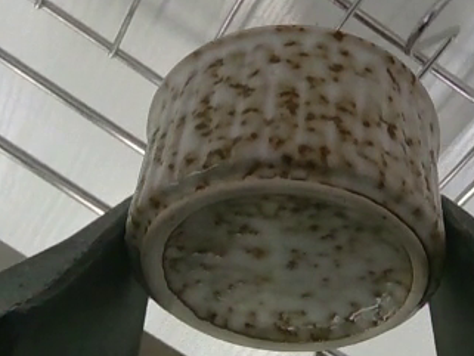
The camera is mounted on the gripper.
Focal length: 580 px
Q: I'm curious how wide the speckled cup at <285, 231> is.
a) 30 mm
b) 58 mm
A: b
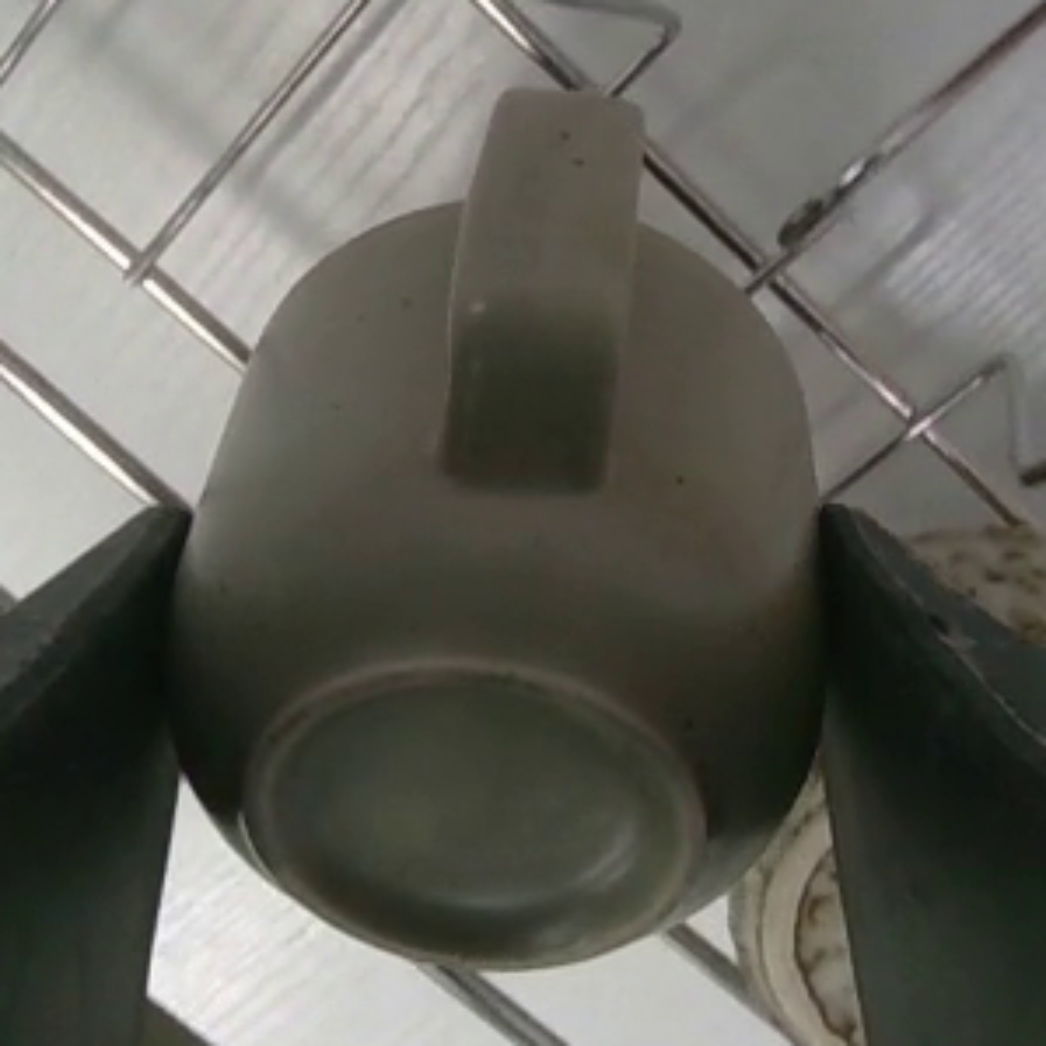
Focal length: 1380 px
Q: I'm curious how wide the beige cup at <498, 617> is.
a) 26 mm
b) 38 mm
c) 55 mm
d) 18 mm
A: c
